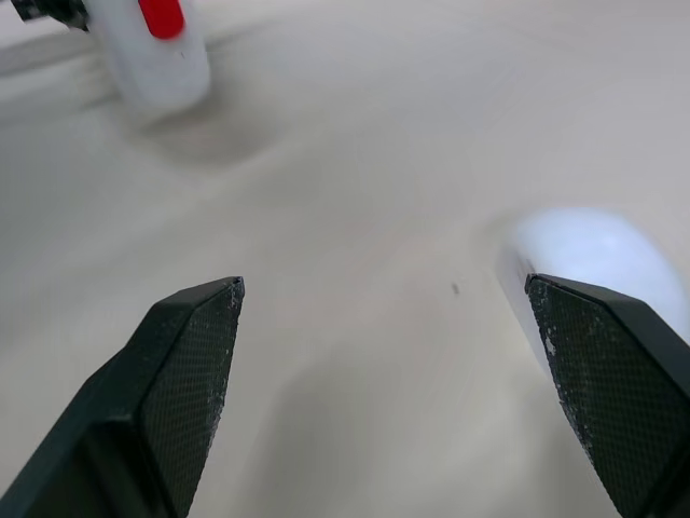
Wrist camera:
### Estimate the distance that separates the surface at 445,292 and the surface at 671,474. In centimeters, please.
8 cm

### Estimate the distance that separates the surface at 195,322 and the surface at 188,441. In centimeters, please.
2 cm

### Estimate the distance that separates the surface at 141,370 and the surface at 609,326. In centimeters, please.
7 cm

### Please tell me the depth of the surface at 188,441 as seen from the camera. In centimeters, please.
7 cm

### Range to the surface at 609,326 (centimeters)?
7 cm

